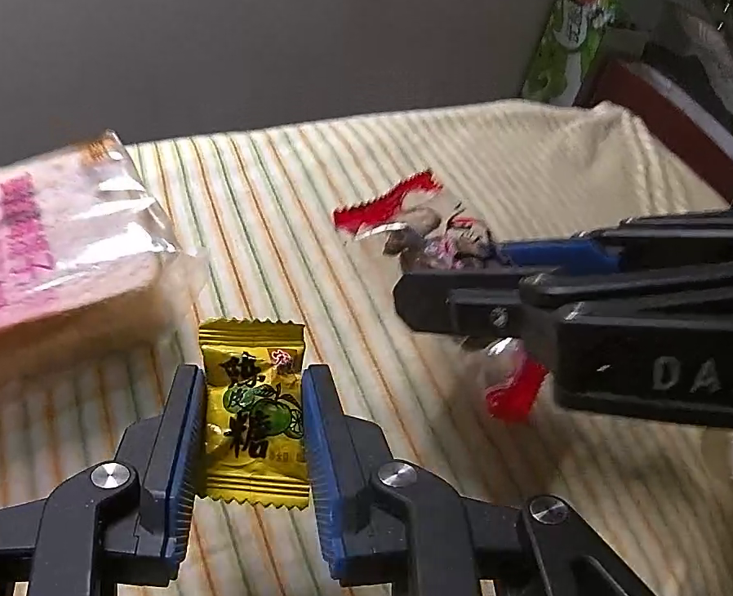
<question>Which has the larger depth value, the spot at (362, 25) or the spot at (409, 251)? Answer in a sentence.</question>
<answer>Comparing the spot at (362, 25) with the spot at (409, 251), the object at greater depth is the spot at (362, 25).</answer>
<question>In this picture, how far from the camera is the spot at (655, 58), in cm? Answer in a sentence.</question>
<answer>The camera's distance to the spot at (655, 58) comes out to 81.4 centimeters.</answer>
<question>Please report the distance between the lens and the spot at (28, 278). Use cm. Answer in a sentence.</question>
<answer>The distance between the lens and the spot at (28, 278) is 12.6 centimeters.</answer>
<question>29 centimeters — is the spot at (99, 58) closer than that to the camera? Answer yes or no.</question>
<answer>No</answer>
<question>What depth would a depth sensor at the camera report for the spot at (561, 516), in cm? Answer in a sentence.</question>
<answer>The spot at (561, 516) appears at a camera distance of 7.6 centimeters.</answer>
